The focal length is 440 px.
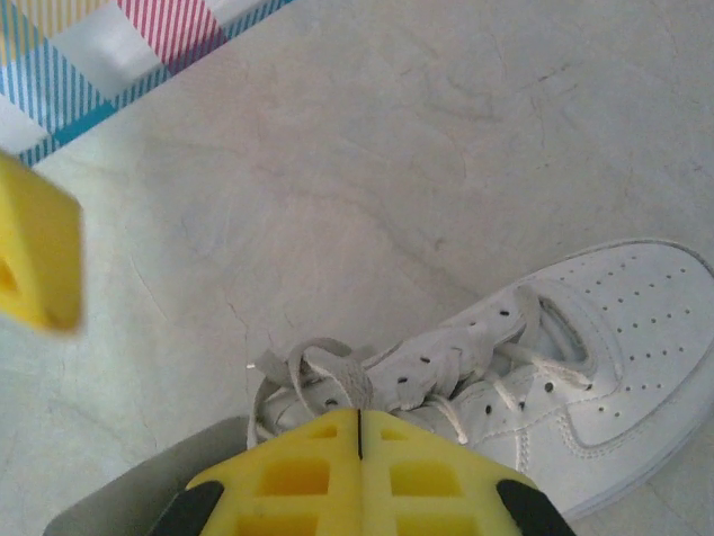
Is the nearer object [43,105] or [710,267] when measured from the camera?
[710,267]

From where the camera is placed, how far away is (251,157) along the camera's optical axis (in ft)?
1.29

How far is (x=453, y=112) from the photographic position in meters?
0.34

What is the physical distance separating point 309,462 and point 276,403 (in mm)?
88

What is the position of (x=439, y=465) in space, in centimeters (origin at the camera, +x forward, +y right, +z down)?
(7.1, 1.3, 3.2)

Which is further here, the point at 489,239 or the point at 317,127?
the point at 317,127

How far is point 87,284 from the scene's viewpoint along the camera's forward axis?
1.243 ft

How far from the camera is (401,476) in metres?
0.07

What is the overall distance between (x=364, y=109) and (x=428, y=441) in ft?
1.12

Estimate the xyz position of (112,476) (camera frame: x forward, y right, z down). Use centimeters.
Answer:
(27.9, -15.7, 13.4)

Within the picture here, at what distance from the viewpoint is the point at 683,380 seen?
6.69 inches

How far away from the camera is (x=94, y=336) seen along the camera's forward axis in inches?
13.60

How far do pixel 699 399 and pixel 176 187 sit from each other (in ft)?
1.31

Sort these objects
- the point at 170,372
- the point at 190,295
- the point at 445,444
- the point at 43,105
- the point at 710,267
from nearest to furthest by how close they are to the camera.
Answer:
the point at 445,444
the point at 710,267
the point at 170,372
the point at 190,295
the point at 43,105

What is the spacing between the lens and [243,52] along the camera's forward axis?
0.49 metres

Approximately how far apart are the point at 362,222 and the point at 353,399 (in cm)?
19.3

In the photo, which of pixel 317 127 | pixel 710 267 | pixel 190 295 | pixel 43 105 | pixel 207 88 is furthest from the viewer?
pixel 43 105

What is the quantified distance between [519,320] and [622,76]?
24.0 centimetres

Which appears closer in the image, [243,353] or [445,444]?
[445,444]

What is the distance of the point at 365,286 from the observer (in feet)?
0.95

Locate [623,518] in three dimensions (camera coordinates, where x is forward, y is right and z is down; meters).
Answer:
(0.191, 0.115, 0.109)

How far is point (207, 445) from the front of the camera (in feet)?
0.55

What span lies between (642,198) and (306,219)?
21.9 cm
